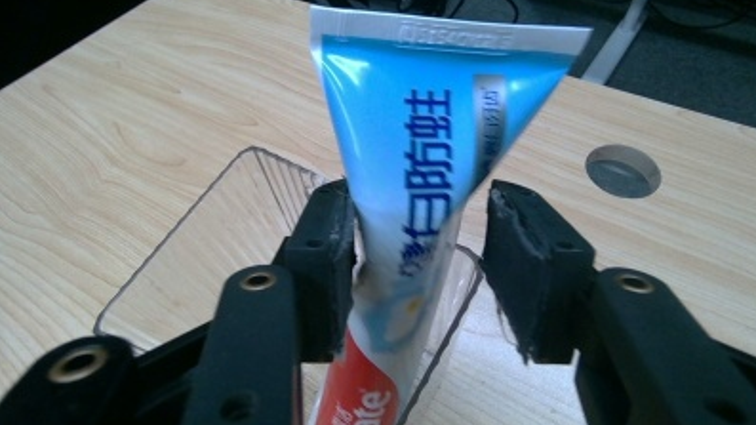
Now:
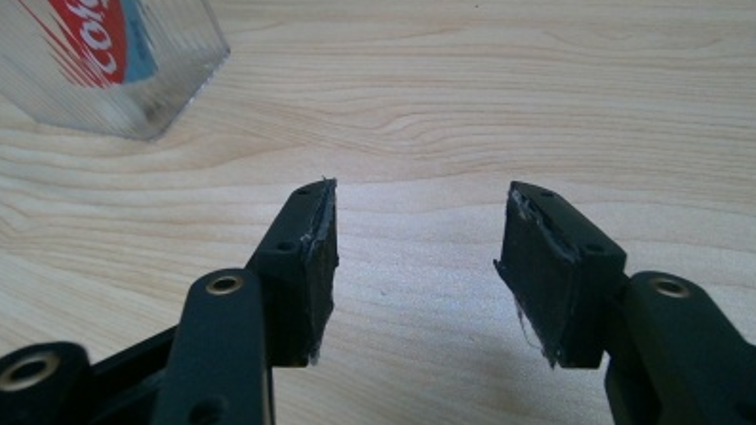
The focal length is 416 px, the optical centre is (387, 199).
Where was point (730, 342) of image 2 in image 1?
on the gripper
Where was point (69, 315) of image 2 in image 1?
out of view
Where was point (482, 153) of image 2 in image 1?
out of view
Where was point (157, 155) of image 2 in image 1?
out of view
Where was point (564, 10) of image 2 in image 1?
out of view
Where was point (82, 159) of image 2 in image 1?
out of view
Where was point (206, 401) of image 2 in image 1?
on the gripper
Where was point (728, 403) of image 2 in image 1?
on the gripper
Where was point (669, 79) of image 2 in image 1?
out of view
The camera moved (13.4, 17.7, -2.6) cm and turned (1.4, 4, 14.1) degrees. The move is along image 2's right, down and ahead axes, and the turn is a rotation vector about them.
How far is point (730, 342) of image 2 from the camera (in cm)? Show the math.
In image 1: it moves with the camera, so can't triangulate
Estimated depth ~ 5.6 cm
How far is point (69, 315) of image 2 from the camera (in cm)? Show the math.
In image 1: out of view, so can't triangulate
Estimated depth ~ 16.3 cm
